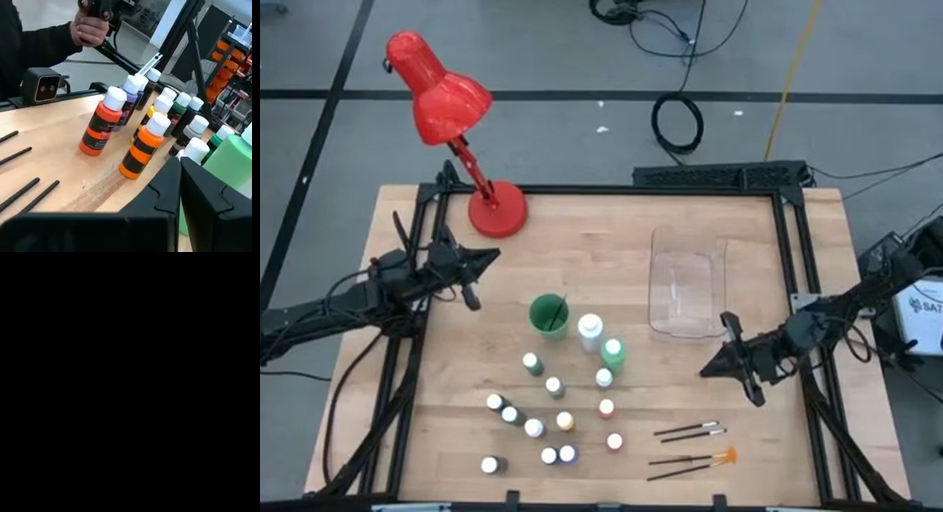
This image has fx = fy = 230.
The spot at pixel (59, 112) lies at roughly 384 millimetres from the camera.
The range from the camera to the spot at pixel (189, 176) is 81 millimetres.
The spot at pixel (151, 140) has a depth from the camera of 295 millimetres.
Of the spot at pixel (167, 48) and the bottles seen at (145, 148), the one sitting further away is the spot at pixel (167, 48).
